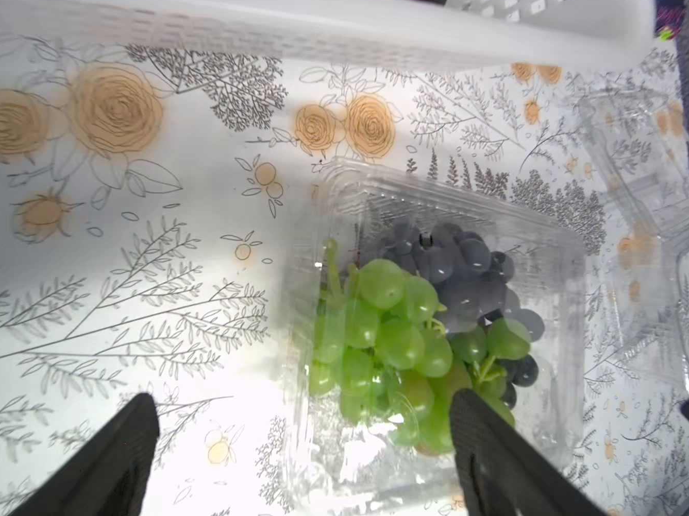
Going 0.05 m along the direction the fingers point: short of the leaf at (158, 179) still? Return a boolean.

true

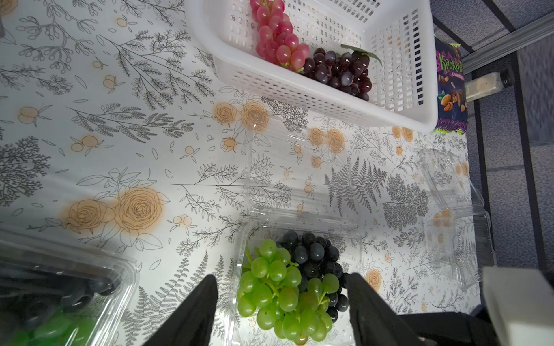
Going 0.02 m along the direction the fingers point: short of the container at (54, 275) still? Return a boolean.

true

